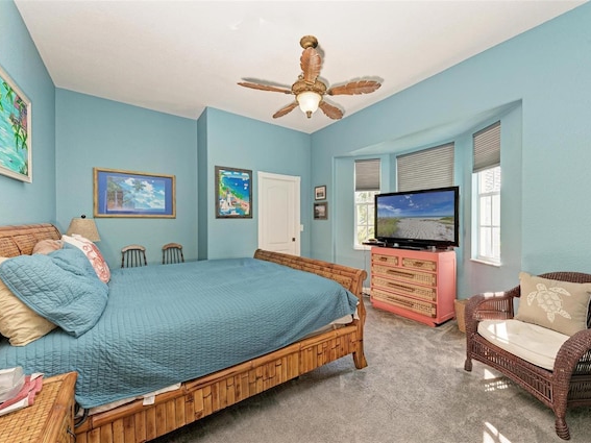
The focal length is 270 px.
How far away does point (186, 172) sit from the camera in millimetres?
4195

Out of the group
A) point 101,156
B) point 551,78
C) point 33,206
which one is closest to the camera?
point 551,78

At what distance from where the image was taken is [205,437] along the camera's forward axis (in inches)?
62.8

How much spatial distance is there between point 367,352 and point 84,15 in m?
3.72

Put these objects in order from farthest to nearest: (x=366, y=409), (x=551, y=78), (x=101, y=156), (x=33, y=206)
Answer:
(x=101, y=156) > (x=33, y=206) > (x=551, y=78) > (x=366, y=409)

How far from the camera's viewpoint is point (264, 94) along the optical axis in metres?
3.45

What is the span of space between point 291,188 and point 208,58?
2.42m

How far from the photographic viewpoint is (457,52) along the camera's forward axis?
2.52 m

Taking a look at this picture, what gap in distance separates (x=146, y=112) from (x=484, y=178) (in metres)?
4.65

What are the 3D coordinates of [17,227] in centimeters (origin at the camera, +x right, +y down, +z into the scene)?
(-191, 4, 194)

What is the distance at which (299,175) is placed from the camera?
4.83 meters

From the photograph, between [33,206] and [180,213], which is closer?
[33,206]

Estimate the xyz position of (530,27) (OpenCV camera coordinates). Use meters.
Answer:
(2.01, -1.66, 2.17)

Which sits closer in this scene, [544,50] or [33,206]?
[544,50]

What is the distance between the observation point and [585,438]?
4.65 ft

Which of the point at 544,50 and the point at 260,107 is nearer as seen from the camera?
the point at 544,50

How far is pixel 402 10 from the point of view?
202 cm

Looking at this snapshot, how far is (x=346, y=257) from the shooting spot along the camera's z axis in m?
4.53

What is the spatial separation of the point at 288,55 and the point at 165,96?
72.2 inches

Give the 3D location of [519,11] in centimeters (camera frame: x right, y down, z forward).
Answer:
(178, -166, 201)

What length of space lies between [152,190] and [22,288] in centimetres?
295

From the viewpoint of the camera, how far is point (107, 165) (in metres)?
3.67

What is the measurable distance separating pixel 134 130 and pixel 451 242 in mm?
4403
